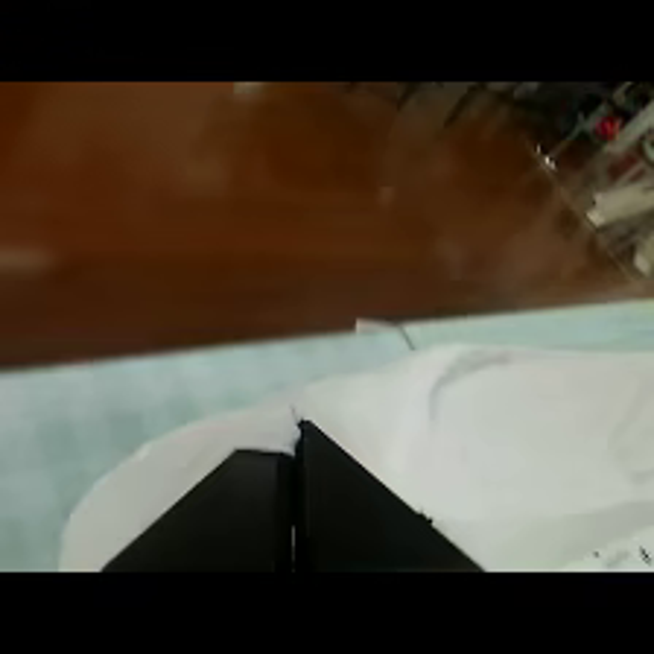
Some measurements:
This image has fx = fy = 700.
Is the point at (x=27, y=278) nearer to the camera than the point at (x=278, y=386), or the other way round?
point at (x=27, y=278)
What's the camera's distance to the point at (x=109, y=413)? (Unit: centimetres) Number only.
71.1
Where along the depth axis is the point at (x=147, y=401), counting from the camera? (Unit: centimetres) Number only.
74.6
